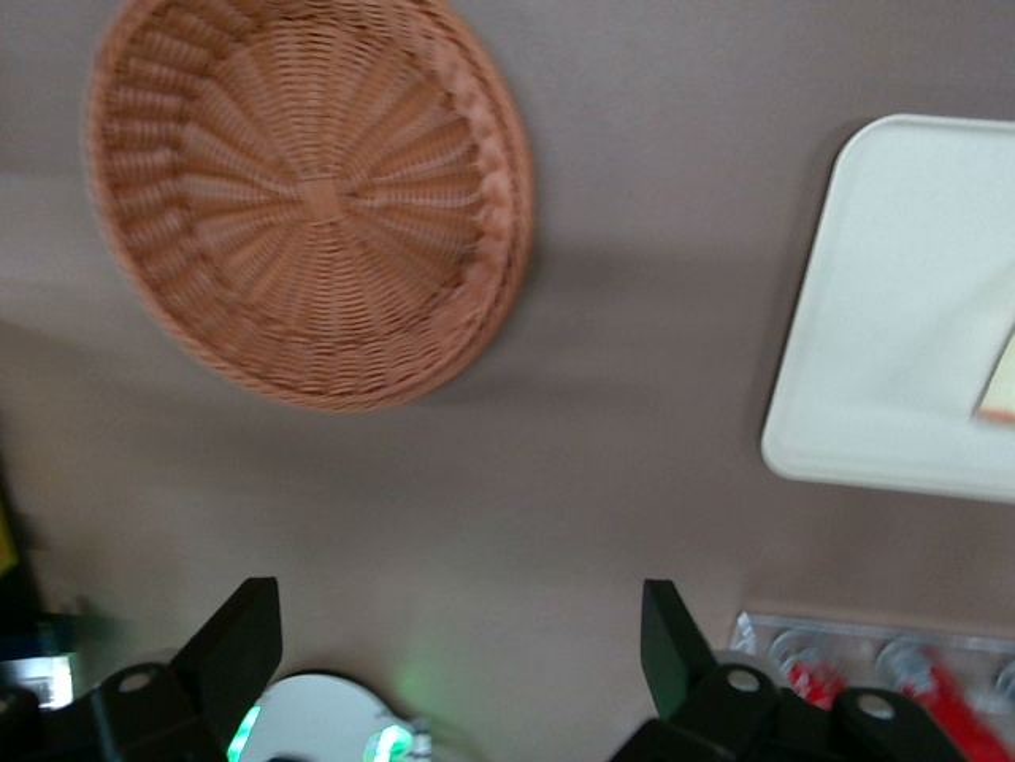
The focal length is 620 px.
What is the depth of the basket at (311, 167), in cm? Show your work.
Real span ≈ 29.1 cm
Opposite edges: (95, 204), (532, 204)
Span in pixels = 532 - 95 = 437 px
Distance = focal length * real span / span in pixels = 620 * 29.1 / 437 = 41.3 cm
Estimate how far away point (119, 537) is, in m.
0.598
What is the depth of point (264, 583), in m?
0.139
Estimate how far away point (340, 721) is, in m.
0.600
